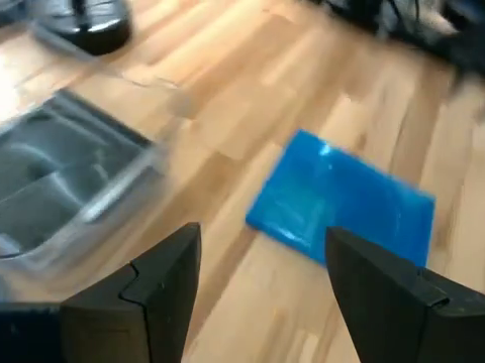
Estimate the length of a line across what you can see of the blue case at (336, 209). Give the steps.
Actual span ≈ 18.3 cm
Opposite edges: (271, 175), (427, 256)
Span in the image = √((427 − 271)² + (256 − 175)²) = 176 px
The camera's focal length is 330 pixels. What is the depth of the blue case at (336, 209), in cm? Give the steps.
Distance = focal length × actual span / span in the image = 330 × 18.3 / 176 = 34.3 cm
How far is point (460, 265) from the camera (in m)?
0.348
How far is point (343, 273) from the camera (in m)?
0.092
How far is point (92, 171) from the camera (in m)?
0.297
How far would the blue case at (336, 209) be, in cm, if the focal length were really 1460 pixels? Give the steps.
Distance = focal length × actual span / span in the image = 1460 × 18.3 / 176 = 151.8 cm
